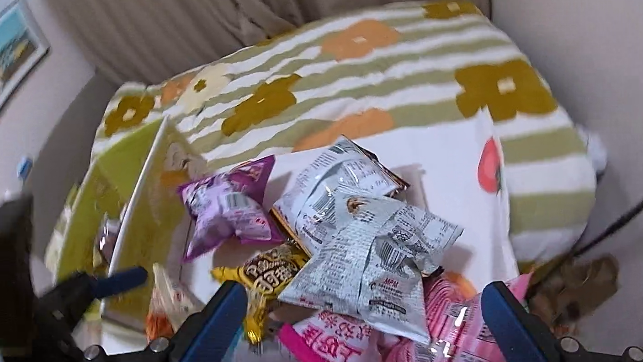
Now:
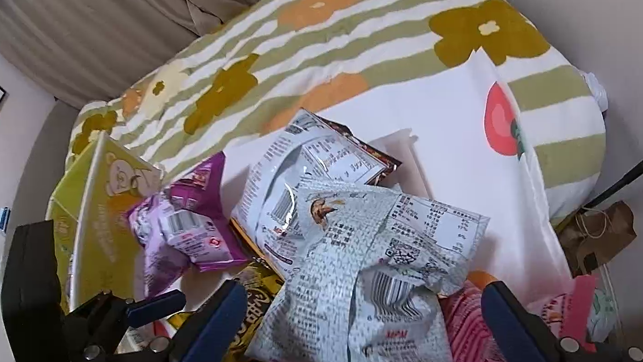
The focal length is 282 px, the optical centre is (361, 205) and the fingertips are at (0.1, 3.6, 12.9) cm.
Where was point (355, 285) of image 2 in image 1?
[372, 244]
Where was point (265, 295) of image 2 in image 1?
[294, 265]
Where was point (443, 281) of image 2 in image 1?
[425, 261]
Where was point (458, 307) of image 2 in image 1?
[435, 287]
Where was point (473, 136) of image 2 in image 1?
[468, 175]
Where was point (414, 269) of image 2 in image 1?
[408, 246]
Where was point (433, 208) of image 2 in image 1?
[426, 215]
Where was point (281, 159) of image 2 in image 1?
[326, 169]
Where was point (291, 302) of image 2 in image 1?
[326, 255]
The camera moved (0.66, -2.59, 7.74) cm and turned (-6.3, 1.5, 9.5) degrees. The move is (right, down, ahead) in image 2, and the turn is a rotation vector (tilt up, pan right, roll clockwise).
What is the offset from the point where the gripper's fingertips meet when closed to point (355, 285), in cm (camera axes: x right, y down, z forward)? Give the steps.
Same point in image 1: (372, 244)
Lens distortion: small
Without the rotation = (372, 244) rotated by (6.3, -1.5, -9.5) degrees = (368, 211)
Disparity in y = 211 - 285 = -74 px
Pixels from centre = 211 - 205 = 6 px
Depth = (focal length * move down - pixels from centre * move ahead) / disparity = (282 * (-2.59) - 6 * 7.74) / (-74) = (-730.38 - 46.44) / (-74) = -776.82 / (-74) = 10.5 cm
Right of the camera = (x - centre x) * depth / focal length = (355 - 361) * 10.5 / 282 = -0.2 cm
Down from the camera = (y - centre y) * depth / focal length = (285 - 205) * 10.5 / 282 = 3.0 cm
From the fingertips = (right, down, depth) - fingertips = (-0.2, 3.0, 10.5) - (0.1, 3.6, 12.9) = (-0.3, -0.6, -2.4) cm
Is that point where the fingertips would close? maybe
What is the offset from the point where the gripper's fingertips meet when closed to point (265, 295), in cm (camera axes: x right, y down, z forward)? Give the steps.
Same point in image 1: (294, 265)
Lens distortion: too large to triangulate
Depth by eye ≈ 18.5 cm
Right of the camera ≈ -6.9 cm
Down from the camera ≈ 6.5 cm
From the fingertips = (right, down, depth) - fingertips = (-6.9, 6.5, 18.5) - (0.1, 3.6, 12.9) = (-7.0, 2.9, 5.6) cm
Is that point where the fingertips would close? no
